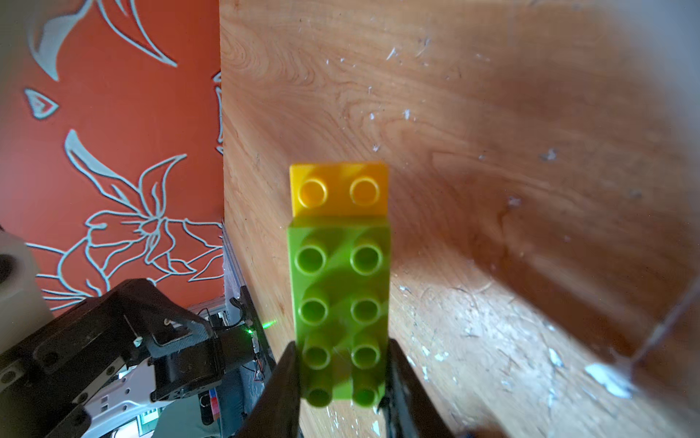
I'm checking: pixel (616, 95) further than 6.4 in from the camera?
no
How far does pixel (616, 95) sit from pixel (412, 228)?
My estimate is 3.4 in.
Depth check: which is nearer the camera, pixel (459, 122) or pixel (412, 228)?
Pixel (459, 122), I think.
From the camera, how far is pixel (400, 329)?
6.0 in.
